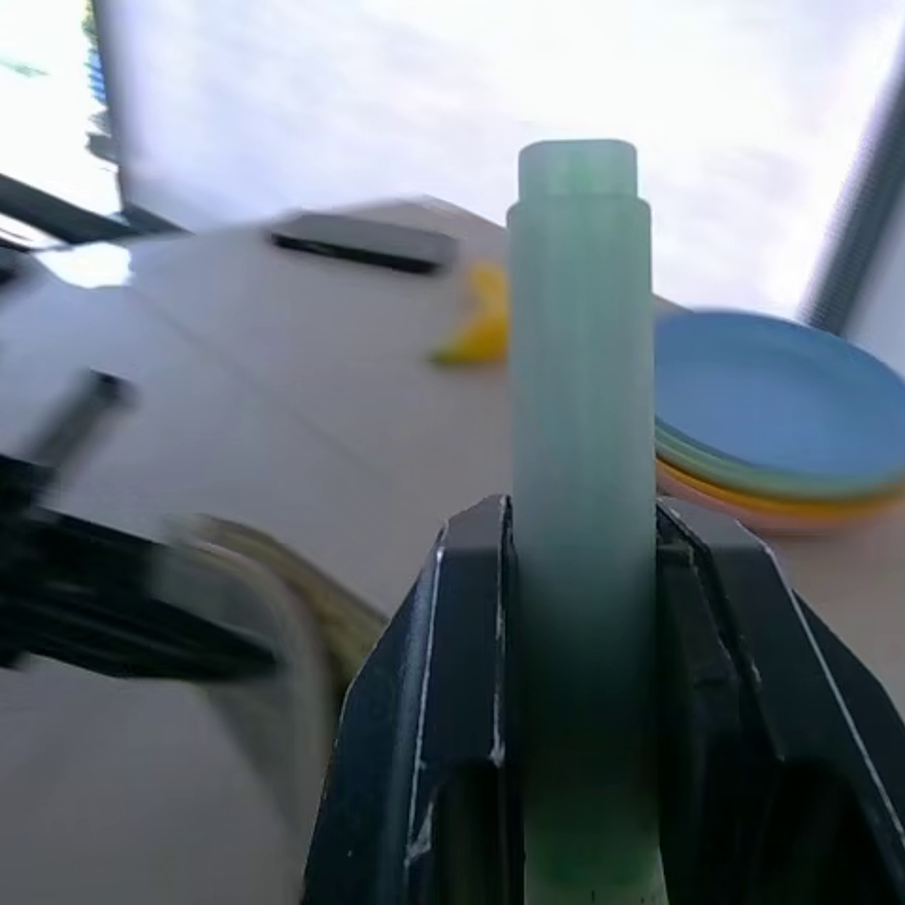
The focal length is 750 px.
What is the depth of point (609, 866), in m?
0.079
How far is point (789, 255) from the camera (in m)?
0.790
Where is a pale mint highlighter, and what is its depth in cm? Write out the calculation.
Position in the image: (581, 378)
Edges: (513, 524), (654, 521)
Size in pixels = √((654 − 513)² + (524 − 521)²) = 141 px
True size ≈ 1.5 cm
Depth = focal length × true size / size in pixels = 750 × 1.5 / 141 = 8.0 cm
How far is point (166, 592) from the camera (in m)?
0.210
